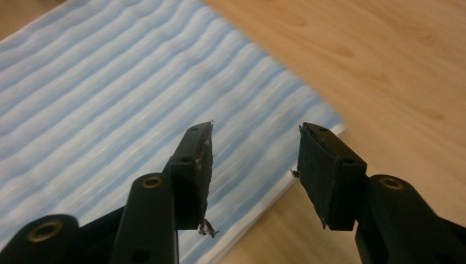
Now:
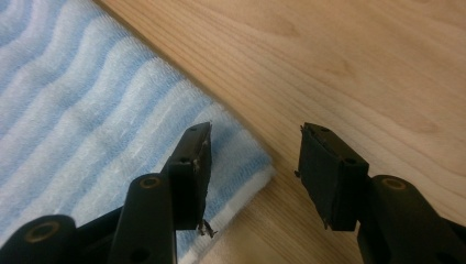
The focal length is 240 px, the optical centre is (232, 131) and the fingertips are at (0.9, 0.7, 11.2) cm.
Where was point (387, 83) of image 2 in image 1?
[411, 88]
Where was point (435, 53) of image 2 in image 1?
[438, 74]
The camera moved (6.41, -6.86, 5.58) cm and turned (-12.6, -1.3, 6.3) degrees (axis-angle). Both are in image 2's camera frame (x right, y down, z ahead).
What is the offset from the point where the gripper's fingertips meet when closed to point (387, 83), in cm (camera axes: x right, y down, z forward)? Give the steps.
Same point in image 1: (411, 88)
Lens distortion: small
With the camera's turn undone = (411, 88) rotated by (12.6, 1.3, -6.3) degrees = (425, 7)
Shift in y = 7 − 83 = -76 px
Pixels from centre = 7 − 131 = -124 px
Depth = (focal length × move down − pixels from centre × move ahead) / shift = (240 × (-6.86) − (-124) × 5.58) / (-76) = (-1646.4 − (-691.92)) / (-76) = -954.48 / (-76) = 12.6 cm
Right of the camera = (x − centre x) × depth / focal length = (387 − 232) × 12.6 / 240 = 8.1 cm
Down from the camera = (y − centre y) × depth / focal length = (83 − 131) × 12.6 / 240 = -2.5 cm
Offset = (right, down, depth) − fingertips = (8.1, -2.5, 12.6) − (0.9, 0.7, 11.2) = (7.2, -3.2, 1.4) cm
Would closing now pinch that exact spot? no
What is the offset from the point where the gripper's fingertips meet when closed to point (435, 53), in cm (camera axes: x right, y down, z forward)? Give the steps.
Same point in image 1: (438, 74)
Lens distortion: small
With the camera's turn undone = (438, 74) rotated by (12.6, 1.3, -6.3) degrees = (457, -14)
Shift in y = -14 − 53 = -67 px
Pixels from centre = -14 − 131 = -145 px
Depth = (focal length × move down − pixels from centre × move ahead) / shift = (240 × (-6.86) − (-145) × 5.58) / (-67) = (-1646.4 − (-809.1)) / (-67) = -837.3 / (-67) = 12.5 cm
Right of the camera ≈ 10.7 cm
Down from the camera ≈ -4.2 cm
Offset = (right, down, depth) − fingertips = (10.7, -4.2, 12.5) − (0.9, 0.7, 11.2) = (9.8, -4.9, 1.3) cm
Would closing now pinch that exact spot? no
